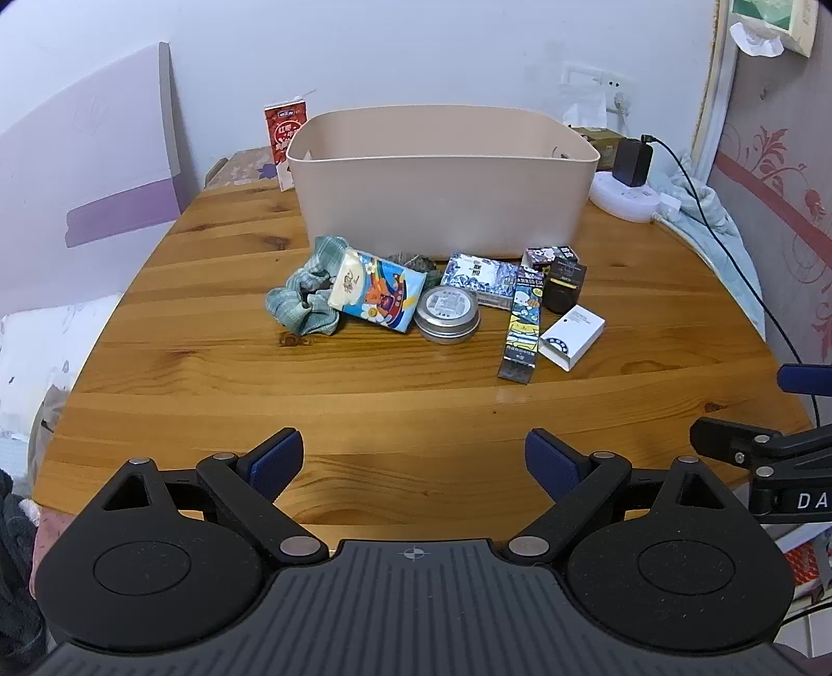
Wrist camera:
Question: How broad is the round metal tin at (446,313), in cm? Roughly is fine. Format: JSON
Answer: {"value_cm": 5}

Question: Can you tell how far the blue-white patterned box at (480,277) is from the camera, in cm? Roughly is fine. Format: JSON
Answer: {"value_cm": 32}

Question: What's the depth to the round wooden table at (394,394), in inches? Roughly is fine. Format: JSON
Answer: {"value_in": 11}

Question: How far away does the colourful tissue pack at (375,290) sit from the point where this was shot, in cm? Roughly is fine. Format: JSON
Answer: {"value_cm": 29}

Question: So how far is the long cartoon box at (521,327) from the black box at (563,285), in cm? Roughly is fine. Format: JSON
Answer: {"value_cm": 6}

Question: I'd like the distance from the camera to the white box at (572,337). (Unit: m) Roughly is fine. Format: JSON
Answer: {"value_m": 0.29}

